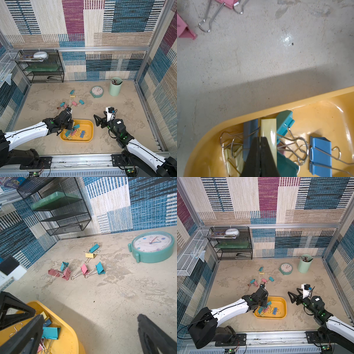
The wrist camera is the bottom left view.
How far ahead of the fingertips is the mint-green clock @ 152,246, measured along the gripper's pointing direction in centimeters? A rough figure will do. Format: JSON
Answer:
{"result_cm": 26}
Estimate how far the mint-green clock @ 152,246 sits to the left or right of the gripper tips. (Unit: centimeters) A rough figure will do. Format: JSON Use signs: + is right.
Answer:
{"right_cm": 20}
